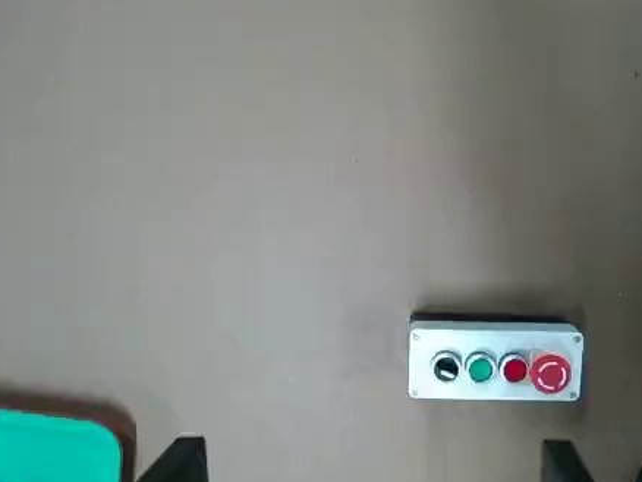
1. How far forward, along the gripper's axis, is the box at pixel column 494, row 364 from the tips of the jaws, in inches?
15 in.
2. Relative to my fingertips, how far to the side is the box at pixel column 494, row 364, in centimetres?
Estimate: 8 cm right.
